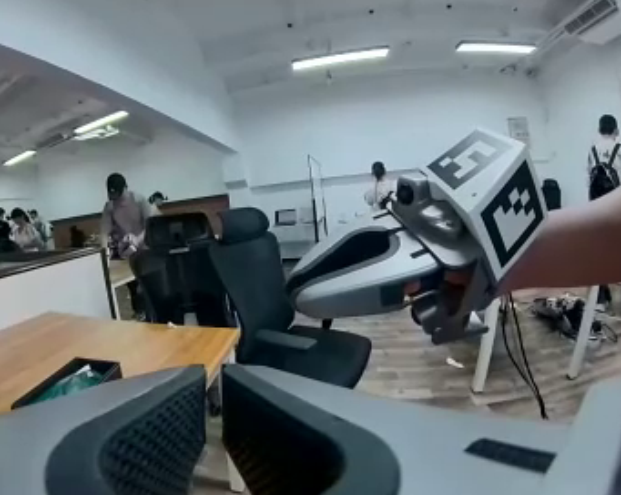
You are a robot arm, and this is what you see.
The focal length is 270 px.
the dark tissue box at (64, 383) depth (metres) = 0.37
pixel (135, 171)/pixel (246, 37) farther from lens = pixel (135, 171)
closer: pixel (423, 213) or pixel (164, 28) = pixel (423, 213)
